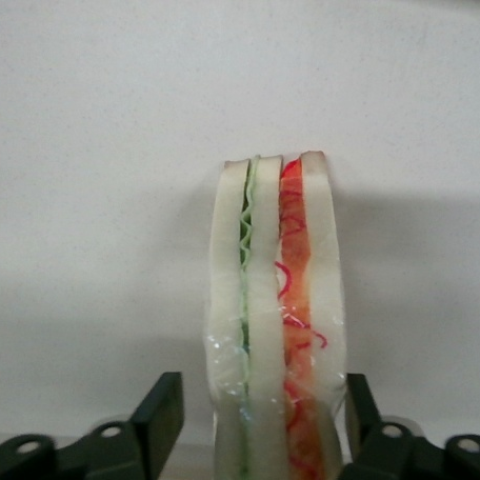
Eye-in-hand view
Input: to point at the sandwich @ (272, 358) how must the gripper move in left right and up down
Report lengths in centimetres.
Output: 0.4 cm to the right; 2.3 cm up
